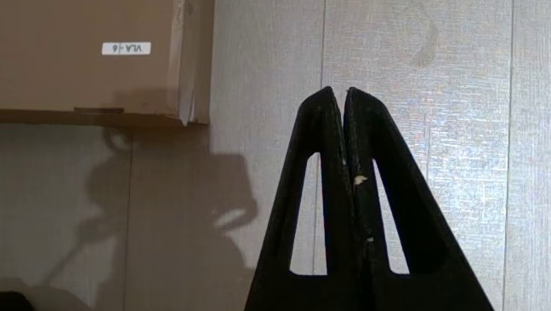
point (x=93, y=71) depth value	423 millimeters
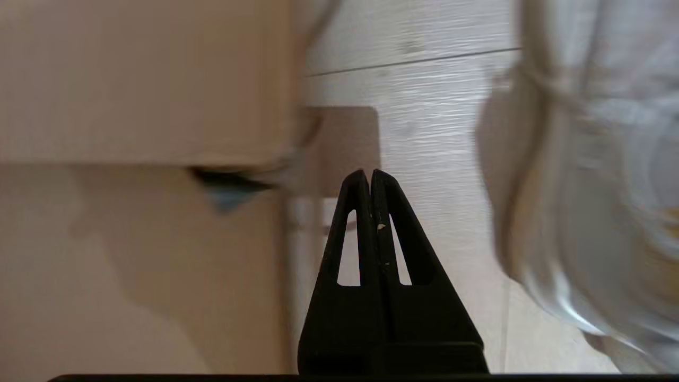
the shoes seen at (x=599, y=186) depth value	175 millimeters
